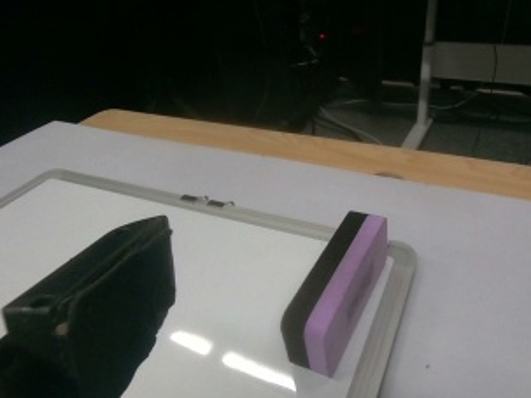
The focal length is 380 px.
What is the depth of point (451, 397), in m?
0.230
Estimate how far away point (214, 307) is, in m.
0.284
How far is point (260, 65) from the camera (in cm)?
154.5
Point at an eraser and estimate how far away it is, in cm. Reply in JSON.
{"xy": [339, 293], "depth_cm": 22.3}
